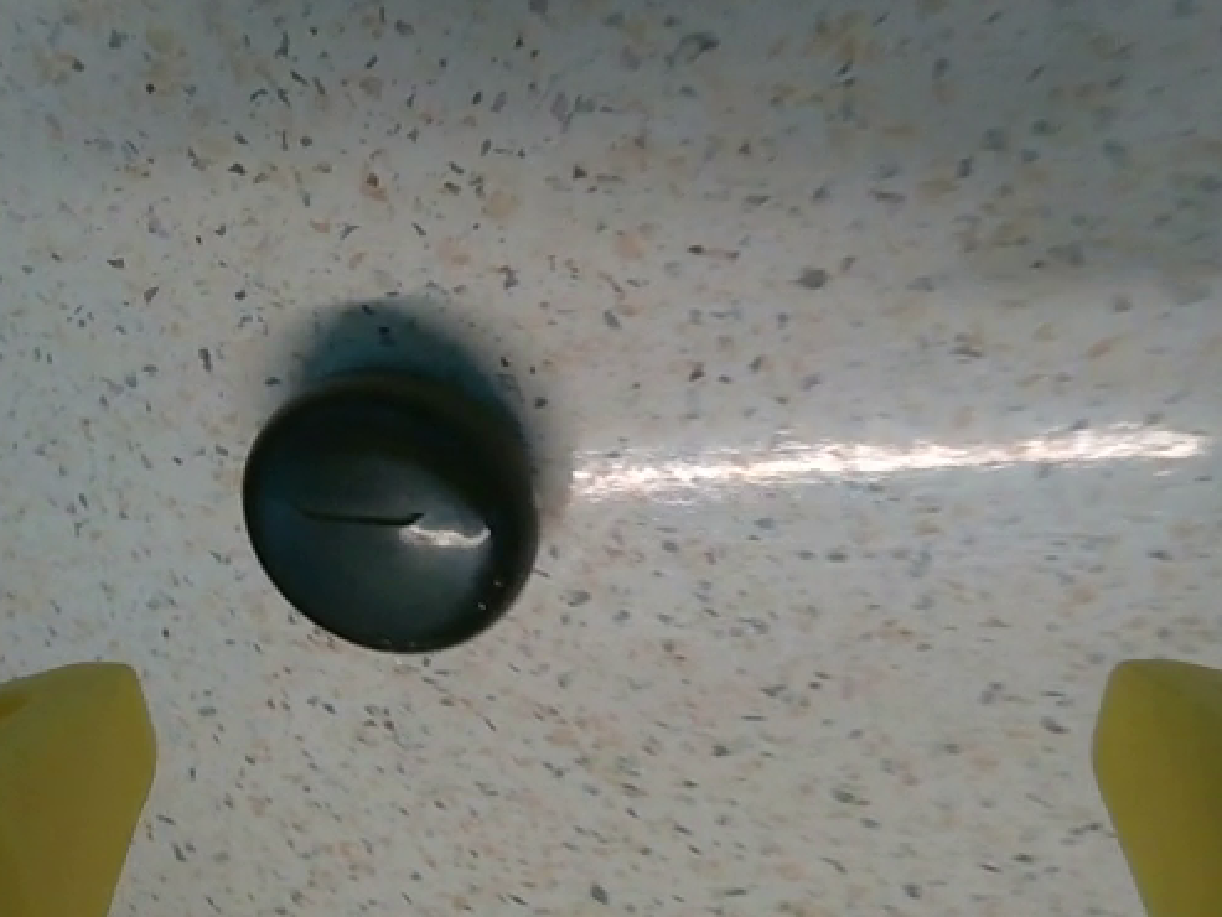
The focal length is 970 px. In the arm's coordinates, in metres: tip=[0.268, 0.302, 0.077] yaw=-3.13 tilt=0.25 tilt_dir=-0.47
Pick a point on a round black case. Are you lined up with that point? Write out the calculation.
Round black case: at (392, 509)
Going straight down, the gripper lands at: (709, 435)
Offset right in the image: about -0.045 m
Offset up in the image: about -0.007 m
Image right, in the arm's axes = (cos(yaw), sin(yaw)) = (cos(-3.13), sin(-3.13)) = (-1.000, -0.012)
Image up, in the arm's axes = (-sin(yaw), cos(yaw)) = (0.012, -1.000)
Move = offset right * image right + offset up * image up = -0.045 * (-1.000, -0.012) + (-0.007) * (0.012, -1.000) = (0.045, 0.008) m
New position = tip + move = (0.268, 0.302) + (0.045, 0.008) = (0.313, 0.310) m
Length of the move = sqrt(0.045^2 + 0.008^2) = 0.046 m
Lined up (within 0.02 m)? 0.046 >= 0.02, so no
